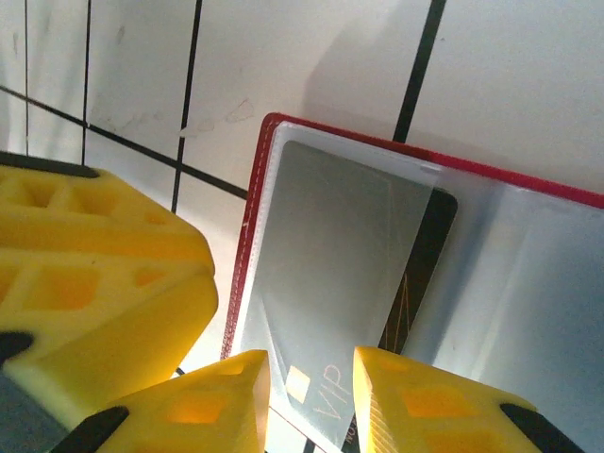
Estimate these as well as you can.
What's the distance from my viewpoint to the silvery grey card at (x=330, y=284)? About 11.4 centimeters from the camera.
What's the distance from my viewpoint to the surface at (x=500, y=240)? About 8.9 centimeters from the camera.
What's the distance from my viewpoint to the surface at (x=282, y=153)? About 12.5 centimeters from the camera.
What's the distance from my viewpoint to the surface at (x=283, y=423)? About 14.1 centimeters from the camera.
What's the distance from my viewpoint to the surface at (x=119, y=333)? About 6.7 centimeters from the camera.
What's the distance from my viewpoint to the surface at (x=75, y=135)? About 23.2 centimeters from the camera.
